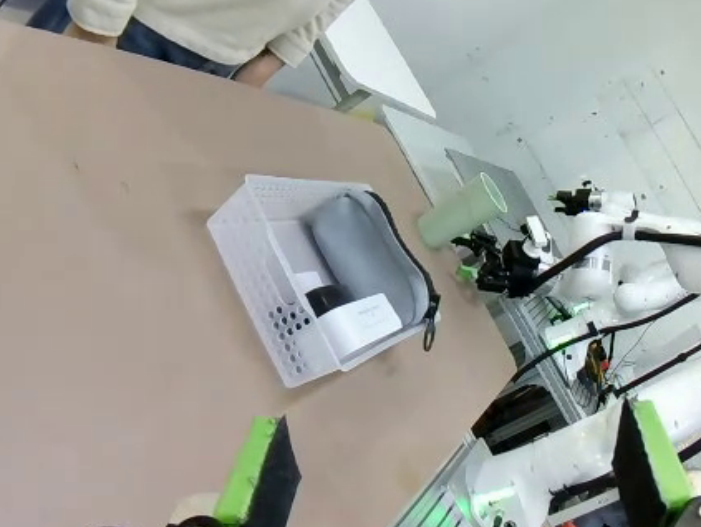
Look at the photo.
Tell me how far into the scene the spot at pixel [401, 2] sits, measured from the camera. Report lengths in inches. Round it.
Estimated at 117 in.
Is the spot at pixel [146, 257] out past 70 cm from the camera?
No
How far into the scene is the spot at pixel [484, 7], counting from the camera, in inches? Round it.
Estimated at 128 in.
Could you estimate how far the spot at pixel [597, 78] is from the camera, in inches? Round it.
About 131 in.
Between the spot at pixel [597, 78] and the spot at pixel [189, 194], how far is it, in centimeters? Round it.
Best guess: 336 cm.
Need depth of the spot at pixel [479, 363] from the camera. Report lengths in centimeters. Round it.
Around 102 cm.
